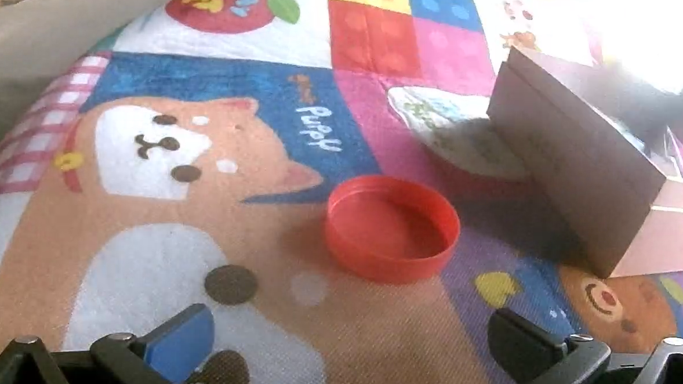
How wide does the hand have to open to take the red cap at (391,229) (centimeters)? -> about 6cm
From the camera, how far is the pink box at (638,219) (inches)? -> about 7in
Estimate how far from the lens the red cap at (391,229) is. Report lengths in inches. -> about 8in
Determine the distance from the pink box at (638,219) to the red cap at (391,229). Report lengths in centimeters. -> about 13cm
